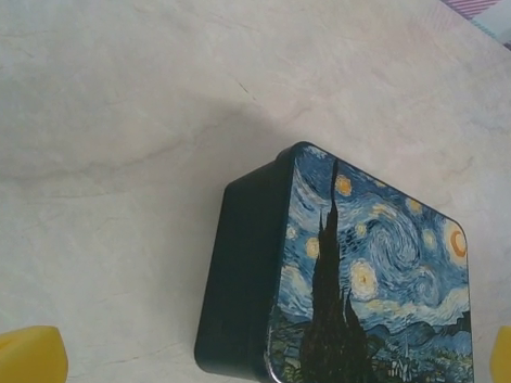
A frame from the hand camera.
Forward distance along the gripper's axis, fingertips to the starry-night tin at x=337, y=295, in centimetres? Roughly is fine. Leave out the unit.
11
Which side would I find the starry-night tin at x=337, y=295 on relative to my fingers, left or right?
right
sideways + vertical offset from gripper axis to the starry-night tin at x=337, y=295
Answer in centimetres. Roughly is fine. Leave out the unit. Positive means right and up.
3, -8
